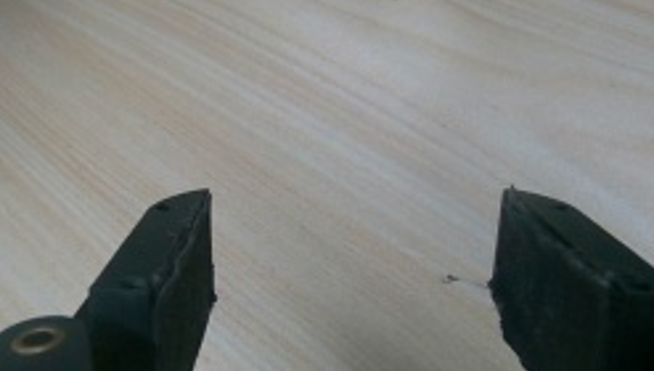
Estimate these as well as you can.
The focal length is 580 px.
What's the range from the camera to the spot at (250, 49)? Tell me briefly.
Roughly 0.203m from the viewpoint.

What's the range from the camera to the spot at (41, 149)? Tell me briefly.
Roughly 0.202m from the viewpoint.

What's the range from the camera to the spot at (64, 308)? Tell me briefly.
Roughly 0.174m from the viewpoint.

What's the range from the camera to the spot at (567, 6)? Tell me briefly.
Roughly 0.186m from the viewpoint.

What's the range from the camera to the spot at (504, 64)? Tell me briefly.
Roughly 0.181m from the viewpoint.

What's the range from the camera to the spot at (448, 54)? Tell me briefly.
Roughly 0.186m from the viewpoint.

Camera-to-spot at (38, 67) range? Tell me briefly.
About 0.219m.

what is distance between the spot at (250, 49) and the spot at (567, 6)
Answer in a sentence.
I'd say 0.105m.

